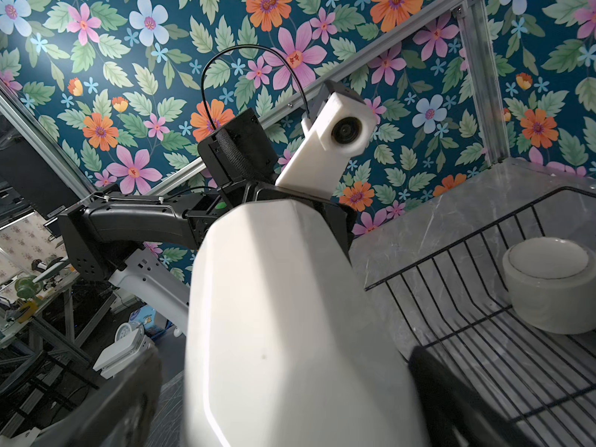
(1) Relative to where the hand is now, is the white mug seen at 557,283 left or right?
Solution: Right
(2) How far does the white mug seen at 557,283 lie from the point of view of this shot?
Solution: 0.280 metres
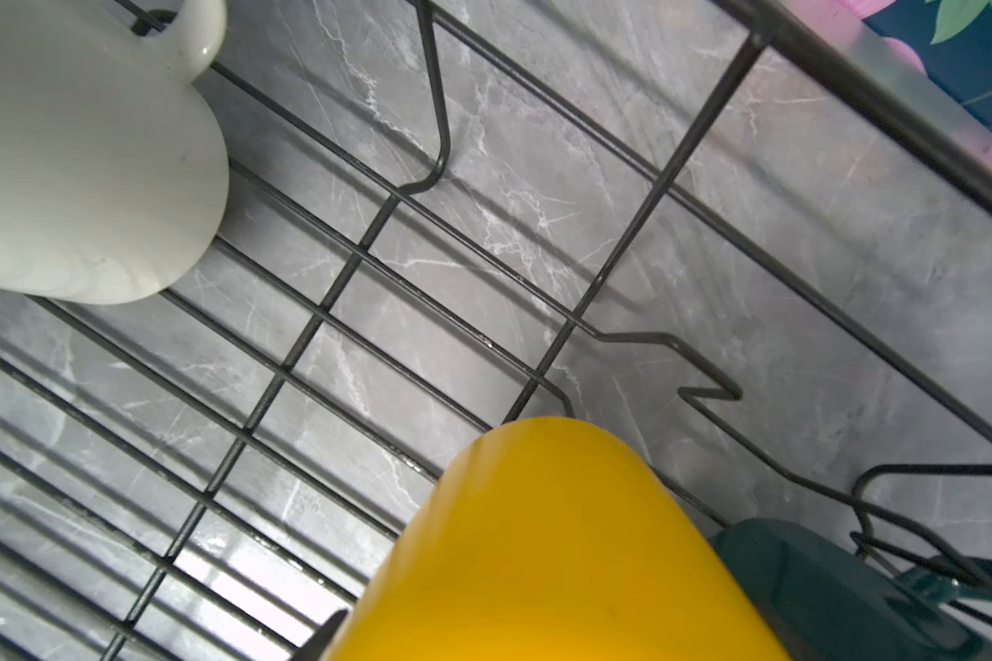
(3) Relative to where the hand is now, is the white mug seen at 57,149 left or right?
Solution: Left
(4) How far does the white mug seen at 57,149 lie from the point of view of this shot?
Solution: 0.106 metres
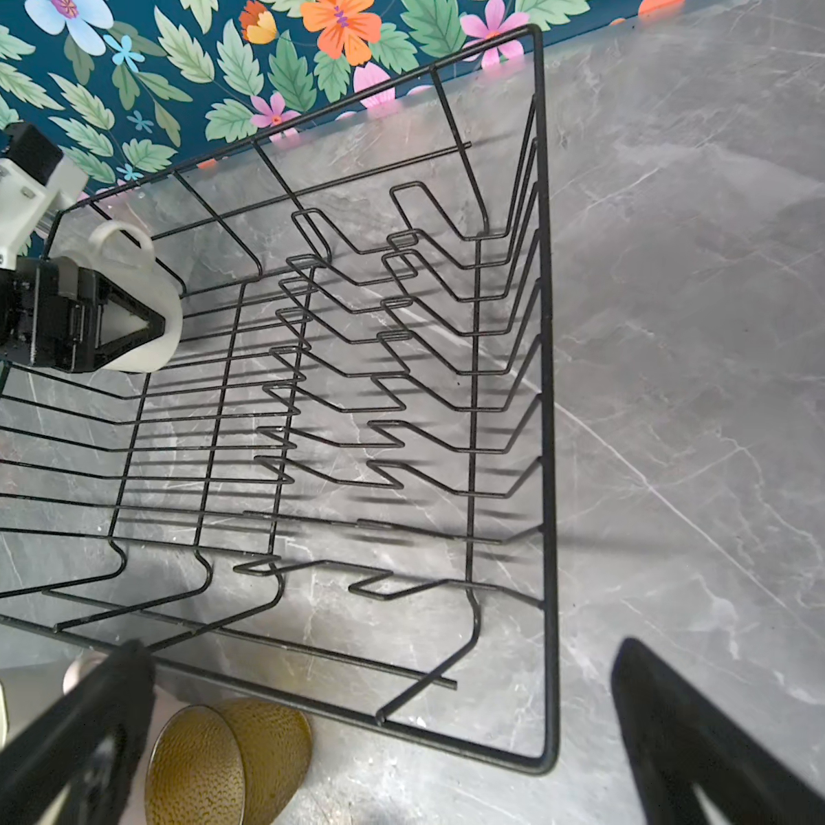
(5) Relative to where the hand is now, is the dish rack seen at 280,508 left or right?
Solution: Left
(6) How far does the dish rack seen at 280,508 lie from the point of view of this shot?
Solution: 0.370 metres
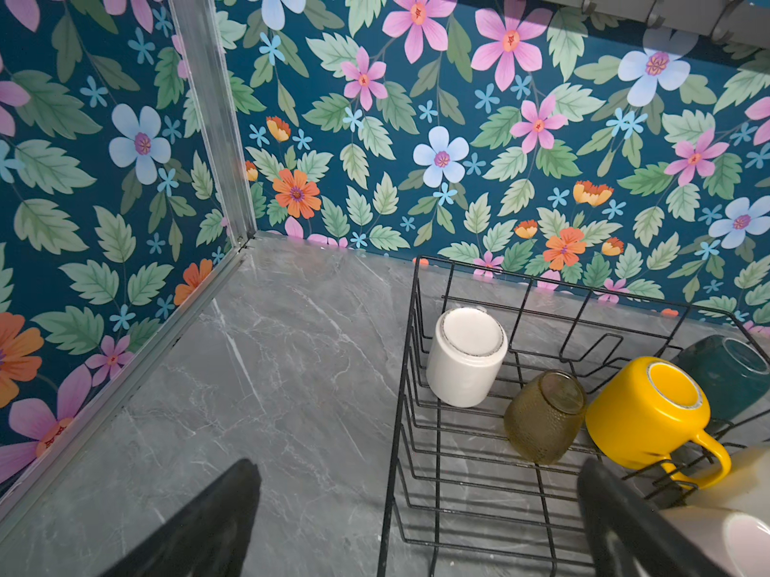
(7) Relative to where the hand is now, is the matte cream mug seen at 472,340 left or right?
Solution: Right
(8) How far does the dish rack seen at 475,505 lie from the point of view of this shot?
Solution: 0.332 metres
